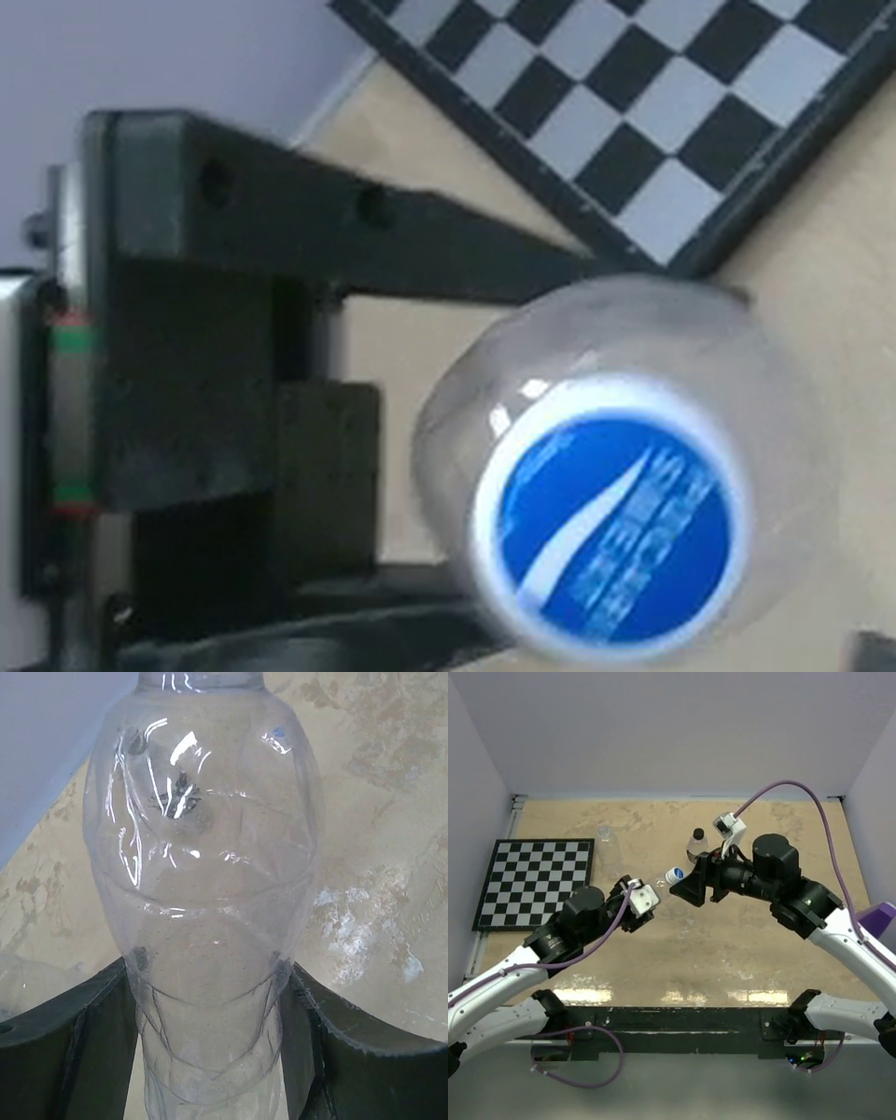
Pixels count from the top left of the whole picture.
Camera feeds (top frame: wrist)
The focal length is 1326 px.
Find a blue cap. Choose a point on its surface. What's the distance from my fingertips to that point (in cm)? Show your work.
Where the fingertips would meet: at (584, 666), depth: about 14.9 cm
Blue cap: at (612, 525), depth: about 13.1 cm
Ahead = object depth - fingertip depth = 13.1 - 14.9 = -1.8 cm
Right of the fingertips: about 0.3 cm
Down from the fingertips: about -1.6 cm
Straight-line distance = sqrt(ahead^2 + right^2 + down^2) = sqrt((-1.8)^2 + 0.3^2 + (-1.6)^2) = 2.4 cm
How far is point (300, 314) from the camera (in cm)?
25.5
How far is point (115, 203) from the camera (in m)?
0.191
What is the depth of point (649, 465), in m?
0.130
